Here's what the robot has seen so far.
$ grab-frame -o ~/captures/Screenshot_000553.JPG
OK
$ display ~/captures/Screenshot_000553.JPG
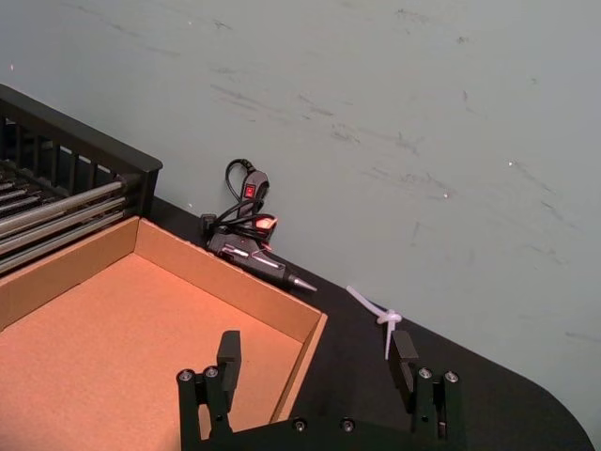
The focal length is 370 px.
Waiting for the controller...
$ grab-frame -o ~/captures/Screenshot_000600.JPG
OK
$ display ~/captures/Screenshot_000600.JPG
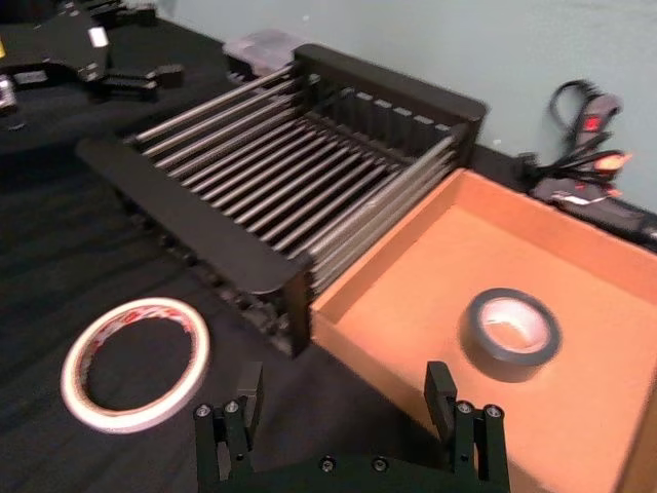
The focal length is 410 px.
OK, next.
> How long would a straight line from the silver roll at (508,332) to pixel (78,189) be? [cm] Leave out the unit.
41.9
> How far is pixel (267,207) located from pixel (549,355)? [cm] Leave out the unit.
25.1
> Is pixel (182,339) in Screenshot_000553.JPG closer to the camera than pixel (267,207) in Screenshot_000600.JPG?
yes
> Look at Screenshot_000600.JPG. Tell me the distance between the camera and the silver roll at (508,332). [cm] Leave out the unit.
29.1
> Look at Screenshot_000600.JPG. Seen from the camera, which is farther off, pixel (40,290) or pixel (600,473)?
pixel (40,290)
